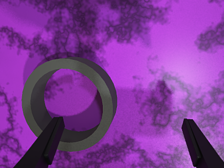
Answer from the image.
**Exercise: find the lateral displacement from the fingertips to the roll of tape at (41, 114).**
left by 9.1 centimeters

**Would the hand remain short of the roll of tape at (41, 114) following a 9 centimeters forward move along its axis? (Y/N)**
N

